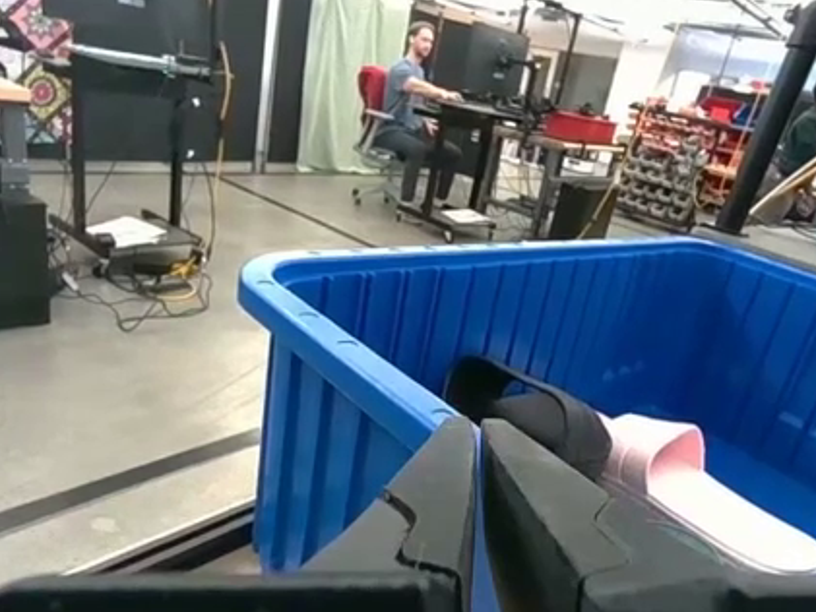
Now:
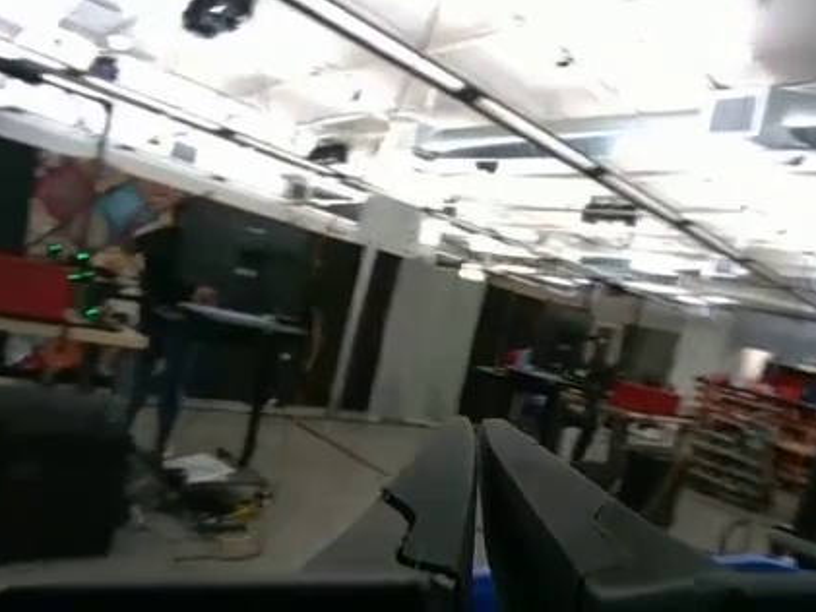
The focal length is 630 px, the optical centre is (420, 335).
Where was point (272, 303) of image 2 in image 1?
[170, 39]
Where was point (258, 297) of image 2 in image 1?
[153, 33]
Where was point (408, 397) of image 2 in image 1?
[338, 144]
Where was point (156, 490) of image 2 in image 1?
[84, 257]
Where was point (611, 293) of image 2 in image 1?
[546, 15]
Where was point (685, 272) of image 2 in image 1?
out of view
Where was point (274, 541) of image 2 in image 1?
[219, 293]
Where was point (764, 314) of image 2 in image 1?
[705, 32]
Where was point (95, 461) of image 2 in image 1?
[8, 231]
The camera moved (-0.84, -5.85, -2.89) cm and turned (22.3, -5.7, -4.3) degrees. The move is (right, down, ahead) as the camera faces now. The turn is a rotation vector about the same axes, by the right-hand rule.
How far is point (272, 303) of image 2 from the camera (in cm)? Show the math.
In image 1: (170, 39)
Lens distortion: small
Corrected for the turn = (170, 39) rotated by (-22.3, 5.7, 4.3) degrees = (272, 295)
Shift in y = 295 − 303 = -8 px, too small to triangulate
Depth ≈ 348.8 cm
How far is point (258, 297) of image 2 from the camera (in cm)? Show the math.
In image 1: (153, 33)
Lens distortion: small
Corrected for the turn = (153, 33) rotated by (-22.3, 5.7, 4.3) degrees = (258, 289)
Shift in y = 289 − 297 = -8 px, too small to triangulate
Depth ≈ 347.3 cm
